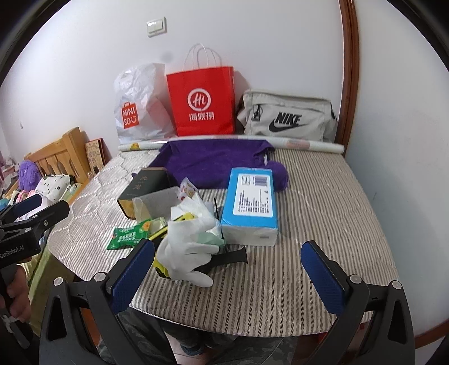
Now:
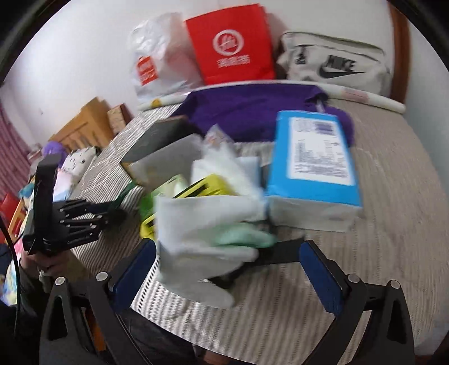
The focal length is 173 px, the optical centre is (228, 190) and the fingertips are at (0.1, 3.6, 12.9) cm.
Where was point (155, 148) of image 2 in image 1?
[145, 191]
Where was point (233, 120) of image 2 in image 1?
[199, 170]
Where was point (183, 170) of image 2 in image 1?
[165, 211]
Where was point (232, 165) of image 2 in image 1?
[200, 206]
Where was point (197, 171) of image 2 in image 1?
[175, 212]
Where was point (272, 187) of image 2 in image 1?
[223, 219]
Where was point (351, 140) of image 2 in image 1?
[285, 185]
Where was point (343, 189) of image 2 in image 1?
[267, 219]
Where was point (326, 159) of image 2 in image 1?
[258, 202]
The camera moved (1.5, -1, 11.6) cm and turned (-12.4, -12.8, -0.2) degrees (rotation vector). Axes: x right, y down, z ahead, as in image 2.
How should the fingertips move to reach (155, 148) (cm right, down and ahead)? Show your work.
In image 1: (145, 191)
Lens distortion: small
Without the rotation = (145, 191) rotated by (12.4, 12.8, 0.2) degrees = (188, 154)
Disparity in x = 188 - 155 = 33 px
Pixels from centre = 188 - 228 = -40 px
Depth = (focal length · move right - pixels from centre · move ahead) / disparity = (173 · 1.5 - (-40) · 11.6) / 33 = (259.5 - (-464)) / 33 = 723.5 / 33 = 21.9 cm
Right of the camera ≈ -10.0 cm
Down from the camera ≈ -5.9 cm
From the fingertips = (right, down, depth) - fingertips = (-10.0, -5.9, 21.9) - (0.1, 3.6, 12.9) = (-10.1, -9.5, 9.0) cm
Between the fingers? no
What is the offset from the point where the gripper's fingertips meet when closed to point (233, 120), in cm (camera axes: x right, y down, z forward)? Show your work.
In image 1: (199, 170)
Lens distortion: too large to triangulate
Depth ≈ 32.8 cm
Right of the camera ≈ 1.1 cm
Down from the camera ≈ -14.2 cm
From the fingertips = (right, down, depth) - fingertips = (1.1, -14.2, 32.8) - (0.1, 3.6, 12.9) = (1.0, -17.8, 19.9) cm
Between the fingers? no
